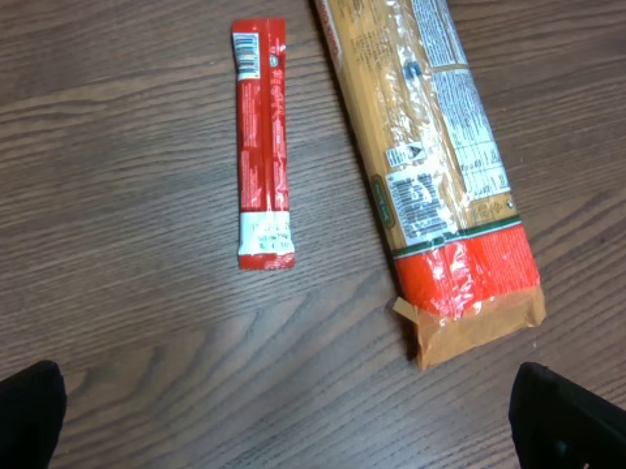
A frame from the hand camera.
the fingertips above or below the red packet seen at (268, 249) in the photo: below
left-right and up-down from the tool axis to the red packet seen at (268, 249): 0.008 metres left and 0.045 metres down
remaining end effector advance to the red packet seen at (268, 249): 0.150 metres
